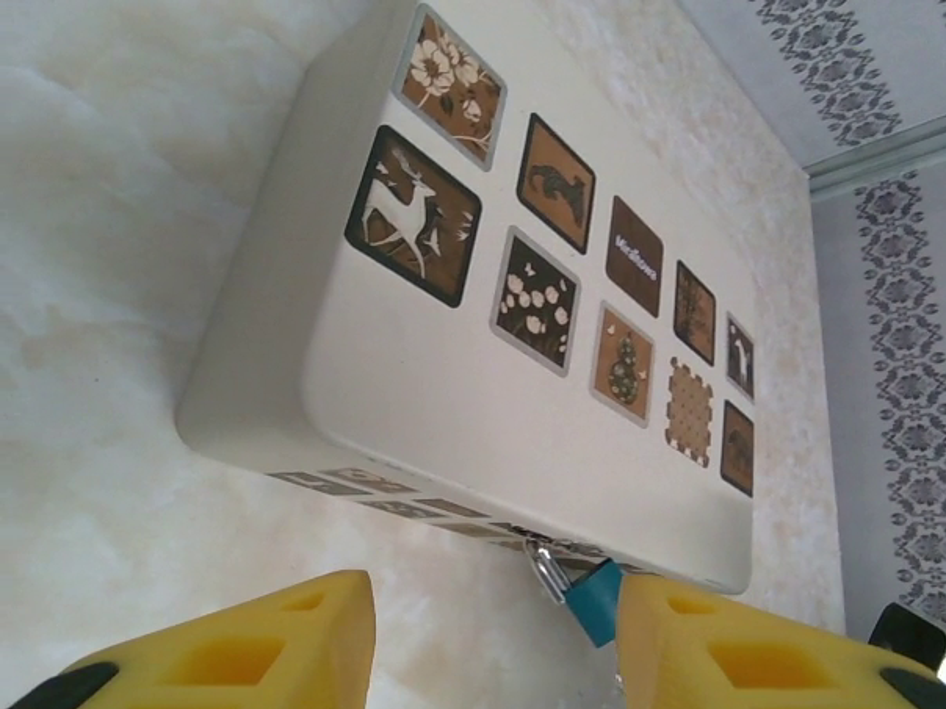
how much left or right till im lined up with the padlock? Right: 36 millimeters
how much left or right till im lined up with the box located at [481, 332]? Left: 4 millimeters
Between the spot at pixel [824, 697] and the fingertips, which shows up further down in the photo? The spot at pixel [824, 697]
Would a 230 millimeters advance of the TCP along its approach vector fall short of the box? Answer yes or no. No
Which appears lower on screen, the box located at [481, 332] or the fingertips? The fingertips
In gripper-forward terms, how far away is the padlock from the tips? 103 millimeters
